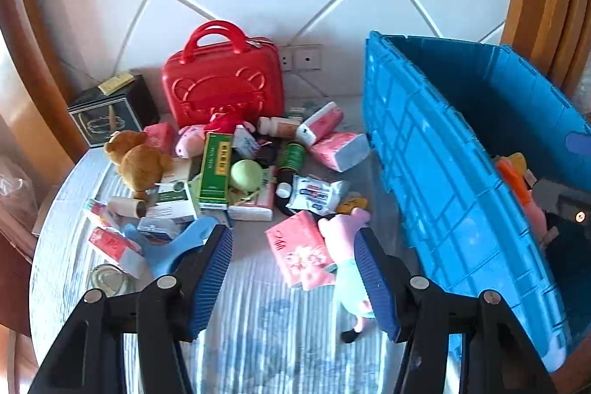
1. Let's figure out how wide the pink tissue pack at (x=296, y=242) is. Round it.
about 9cm
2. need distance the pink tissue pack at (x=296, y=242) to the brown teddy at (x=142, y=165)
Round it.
about 41cm
